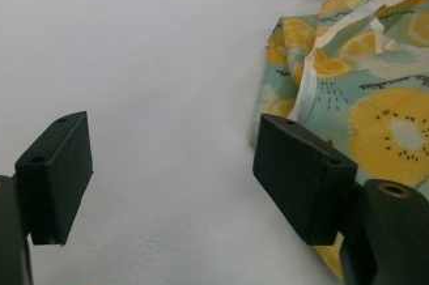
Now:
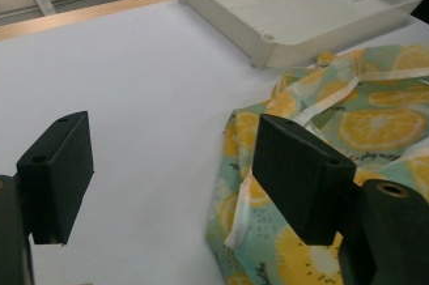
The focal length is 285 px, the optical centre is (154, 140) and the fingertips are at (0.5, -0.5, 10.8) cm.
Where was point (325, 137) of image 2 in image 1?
[388, 41]
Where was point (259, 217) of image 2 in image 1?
[329, 89]
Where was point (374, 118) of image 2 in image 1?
out of view
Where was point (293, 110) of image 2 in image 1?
out of view
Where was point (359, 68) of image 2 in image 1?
out of view
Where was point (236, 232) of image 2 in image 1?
[299, 106]
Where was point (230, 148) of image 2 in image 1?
[276, 57]
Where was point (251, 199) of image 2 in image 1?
[318, 74]
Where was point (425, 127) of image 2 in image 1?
out of view
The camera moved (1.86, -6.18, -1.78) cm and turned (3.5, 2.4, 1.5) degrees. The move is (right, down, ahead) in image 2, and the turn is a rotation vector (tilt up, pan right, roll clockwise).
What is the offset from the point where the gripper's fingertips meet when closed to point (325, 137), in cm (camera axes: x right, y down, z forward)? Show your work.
Same point in image 1: (388, 41)
Lens distortion: small
Without the rotation = (388, 41) rotated by (-3.5, -2.4, -1.5) degrees = (362, 57)
Parallax in y = 57 - 137 = -80 px
Pixels from centre = 57 - 140 = -83 px
Depth = (focal length × move down - pixels from centre × move ahead) / parallax = (285 × (-6.18) - (-83) × (-1.78)) / (-80) = (-1761.3 - 147.74) / (-80) = -1909.04 / (-80) = 23.9 cm
Right of the camera = (x - centre x) × depth / focal length = (325 - 154) × 23.9 / 285 = 14.3 cm
Down from the camera = (y - centre y) × depth / focal length = (137 - 140) × 23.9 / 285 = -0.3 cm
Offset = (right, down, depth) - fingertips = (14.3, -0.3, 23.9) - (0.5, -0.5, 10.8) = (13.8, 0.2, 13.1) cm
Between the fingers? no
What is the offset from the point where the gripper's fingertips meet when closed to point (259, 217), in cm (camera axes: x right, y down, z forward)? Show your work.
Same point in image 1: (329, 89)
Lens distortion: small
Without the rotation = (329, 89) rotated by (-3.5, -2.4, -1.5) degrees = (310, 104)
Parallax in y = 104 - 217 = -113 px
Pixels from centre = 104 - 140 = -36 px
Depth = (focal length × move down - pixels from centre × move ahead) / parallax = (285 × (-6.18) - (-36) × (-1.78)) / (-113) = (-1761.3 - 64.08) / (-113) = -1825.38 / (-113) = 16.2 cm
Right of the camera = (x - centre x) × depth / focal length = (259 - 154) × 16.2 / 285 = 6.0 cm
Down from the camera = (y - centre y) × depth / focal length = (217 - 140) × 16.2 / 285 = 4.4 cm
Offset = (right, down, depth) - fingertips = (6.0, 4.4, 16.2) - (0.5, -0.5, 10.8) = (5.5, 4.9, 5.4) cm
Between the fingers? no
